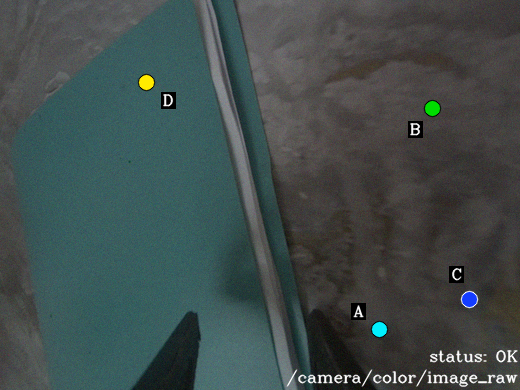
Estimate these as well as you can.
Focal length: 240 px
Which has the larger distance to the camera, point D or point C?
Point D is farther.
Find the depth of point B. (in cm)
Estimated at 7.3 cm.
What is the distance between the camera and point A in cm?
Around 8.7 cm.
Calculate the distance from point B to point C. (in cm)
Roughly 5.4 cm.
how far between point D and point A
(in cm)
About 15.0 cm, straight-line.
